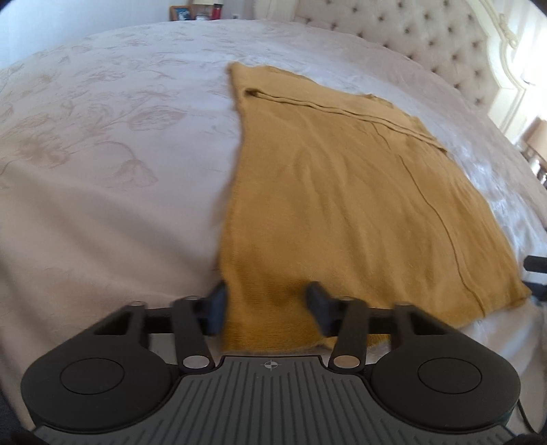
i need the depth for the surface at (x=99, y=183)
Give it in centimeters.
14.8

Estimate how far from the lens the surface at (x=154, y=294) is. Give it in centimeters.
11.5

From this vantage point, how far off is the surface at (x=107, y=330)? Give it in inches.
2.9

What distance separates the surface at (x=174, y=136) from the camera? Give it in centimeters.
20.2

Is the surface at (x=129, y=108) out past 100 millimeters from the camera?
yes

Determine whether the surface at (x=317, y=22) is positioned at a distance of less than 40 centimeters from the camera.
no

